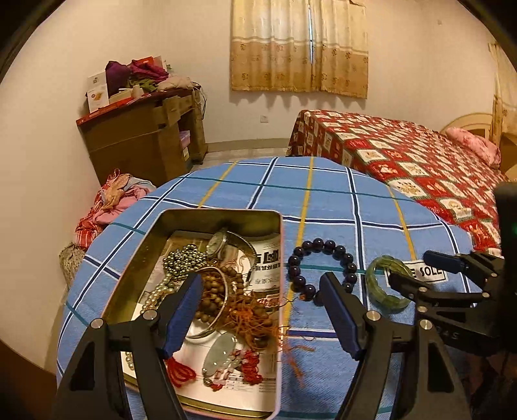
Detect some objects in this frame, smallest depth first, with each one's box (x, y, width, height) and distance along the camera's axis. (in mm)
1. red tassel: [166, 356, 30, 32]; 118 mm
2. red tassel: [240, 350, 23, 35]; 124 mm
3. jade pendant: [202, 332, 35, 45]; 135 mm
4. silver bangle: [185, 267, 44, 72]; 144 mm
5. green jade bangle: [365, 255, 48, 55]; 155 mm
6. dark bead bracelet: [288, 238, 69, 68]; 179 mm
7. pearl necklace: [125, 244, 84, 126]; 202 mm
8. silver wristwatch: [206, 228, 52, 56]; 216 mm

